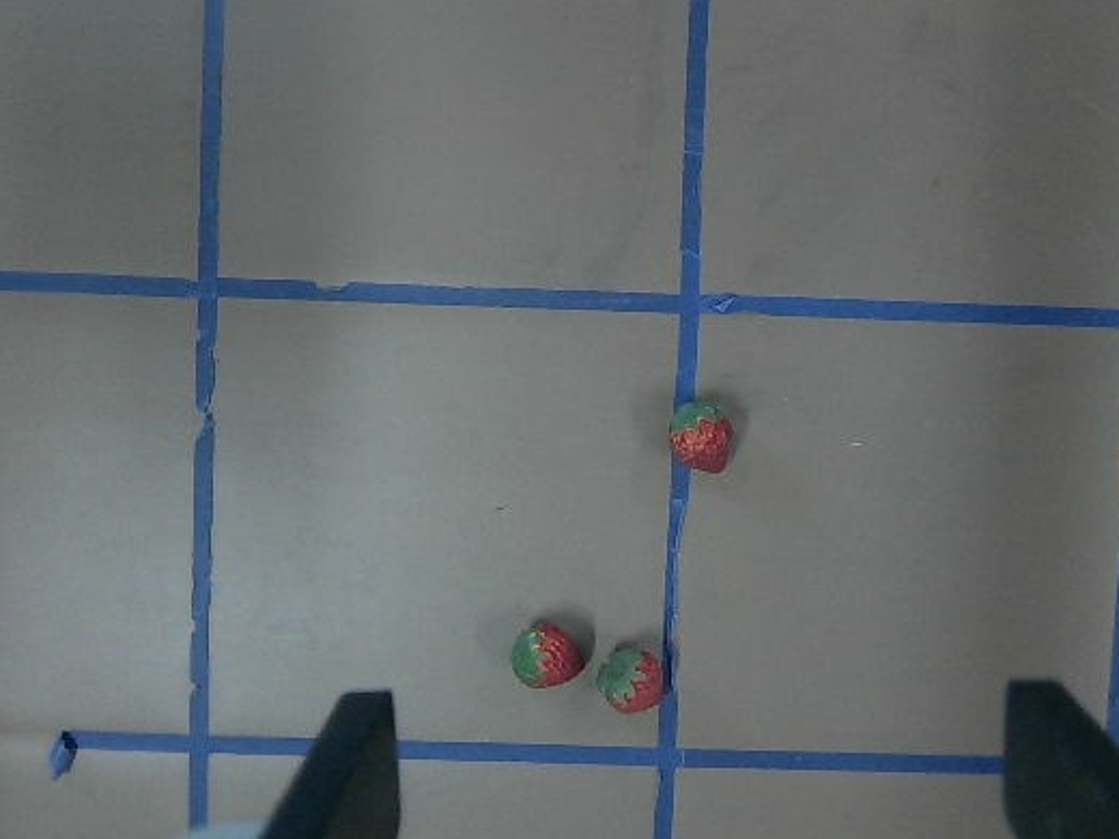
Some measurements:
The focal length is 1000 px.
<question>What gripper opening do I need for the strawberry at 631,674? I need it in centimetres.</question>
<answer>3.2 cm</answer>
